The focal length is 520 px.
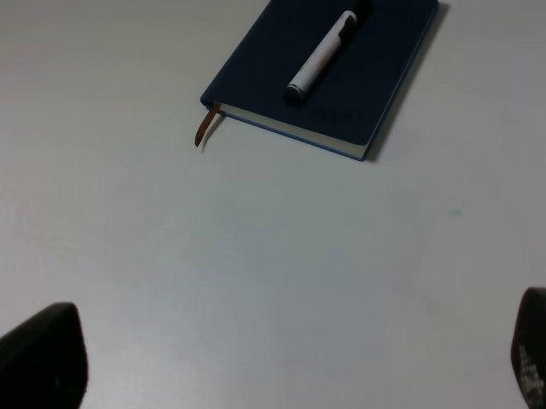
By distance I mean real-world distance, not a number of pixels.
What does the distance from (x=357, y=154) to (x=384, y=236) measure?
0.234 ft

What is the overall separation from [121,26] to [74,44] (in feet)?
0.159

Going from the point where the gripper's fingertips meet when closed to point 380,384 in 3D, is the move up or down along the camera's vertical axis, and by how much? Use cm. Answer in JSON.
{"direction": "down", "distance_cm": 8.1}

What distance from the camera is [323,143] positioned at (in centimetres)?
41.8

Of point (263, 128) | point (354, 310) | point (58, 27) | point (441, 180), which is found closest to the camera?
point (354, 310)

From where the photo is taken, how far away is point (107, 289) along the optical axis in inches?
14.64

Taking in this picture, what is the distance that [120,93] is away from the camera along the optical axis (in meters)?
0.471

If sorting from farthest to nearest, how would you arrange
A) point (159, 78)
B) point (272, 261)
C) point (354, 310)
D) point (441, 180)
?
point (159, 78)
point (441, 180)
point (272, 261)
point (354, 310)

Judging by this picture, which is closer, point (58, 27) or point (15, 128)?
point (15, 128)

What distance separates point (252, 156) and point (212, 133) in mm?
43

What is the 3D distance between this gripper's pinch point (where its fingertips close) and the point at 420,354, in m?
0.237

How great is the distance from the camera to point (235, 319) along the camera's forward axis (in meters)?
0.354

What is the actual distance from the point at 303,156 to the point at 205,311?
148 millimetres

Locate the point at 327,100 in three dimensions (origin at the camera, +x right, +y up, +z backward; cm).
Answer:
(4.1, 8.9, -42.9)

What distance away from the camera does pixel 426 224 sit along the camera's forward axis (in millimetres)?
382

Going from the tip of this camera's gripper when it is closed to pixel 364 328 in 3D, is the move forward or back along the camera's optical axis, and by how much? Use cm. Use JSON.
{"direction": "forward", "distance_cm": 22.2}

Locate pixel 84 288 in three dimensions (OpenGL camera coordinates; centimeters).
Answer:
(-13.8, -5.8, -37.3)

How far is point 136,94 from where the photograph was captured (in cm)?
46.9

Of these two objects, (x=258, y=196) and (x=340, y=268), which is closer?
(x=340, y=268)

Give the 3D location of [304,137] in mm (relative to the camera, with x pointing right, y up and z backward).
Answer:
(22, 57, -423)

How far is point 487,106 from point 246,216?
0.224m

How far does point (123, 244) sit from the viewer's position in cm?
39.0

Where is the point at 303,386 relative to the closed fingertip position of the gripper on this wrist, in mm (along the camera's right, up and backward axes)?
(13, -83, -205)

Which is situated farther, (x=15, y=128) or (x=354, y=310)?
(x=15, y=128)

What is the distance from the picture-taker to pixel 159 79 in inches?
18.78

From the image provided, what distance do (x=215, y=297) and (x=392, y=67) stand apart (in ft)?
0.807

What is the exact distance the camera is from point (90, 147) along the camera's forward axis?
0.440 m
